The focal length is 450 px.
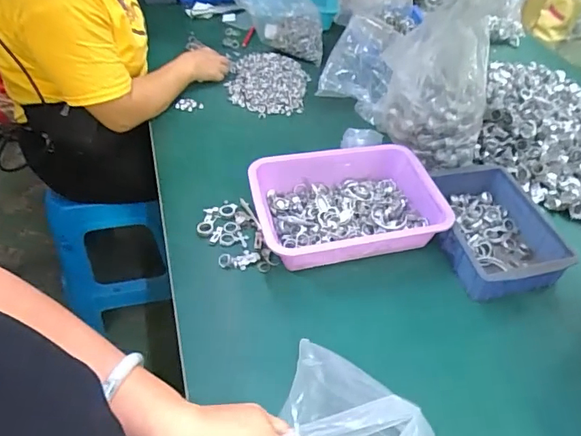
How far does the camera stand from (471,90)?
2.648 ft

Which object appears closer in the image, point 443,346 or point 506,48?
point 443,346

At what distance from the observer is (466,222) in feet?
2.476

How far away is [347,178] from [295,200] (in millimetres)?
104

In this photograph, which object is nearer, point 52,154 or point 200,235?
point 200,235

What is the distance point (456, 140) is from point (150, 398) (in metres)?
0.669

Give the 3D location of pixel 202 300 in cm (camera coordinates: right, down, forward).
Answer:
(-12.8, 12.3, 71.1)

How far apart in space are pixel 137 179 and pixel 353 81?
0.547 m

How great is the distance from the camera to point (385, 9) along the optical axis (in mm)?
1237

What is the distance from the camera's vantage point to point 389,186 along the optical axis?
81.0cm

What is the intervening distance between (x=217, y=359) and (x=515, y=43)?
1278 millimetres

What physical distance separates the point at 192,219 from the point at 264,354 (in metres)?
0.256

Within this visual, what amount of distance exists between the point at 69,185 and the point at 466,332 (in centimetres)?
93.3

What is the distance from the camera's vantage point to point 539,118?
0.898 metres

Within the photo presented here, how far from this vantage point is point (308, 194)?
0.807 metres

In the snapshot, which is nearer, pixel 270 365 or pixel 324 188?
pixel 270 365

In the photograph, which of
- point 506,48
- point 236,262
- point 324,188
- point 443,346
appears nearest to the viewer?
point 443,346

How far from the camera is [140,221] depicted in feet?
3.961

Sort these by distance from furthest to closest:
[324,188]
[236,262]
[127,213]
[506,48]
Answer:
[506,48] → [127,213] → [324,188] → [236,262]

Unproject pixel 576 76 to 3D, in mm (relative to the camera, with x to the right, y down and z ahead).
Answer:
(746, -369, 1088)

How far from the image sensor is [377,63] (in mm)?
1052

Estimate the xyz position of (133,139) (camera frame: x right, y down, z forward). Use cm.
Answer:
(-31.9, -16.4, 98.6)

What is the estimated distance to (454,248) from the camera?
2.346 ft
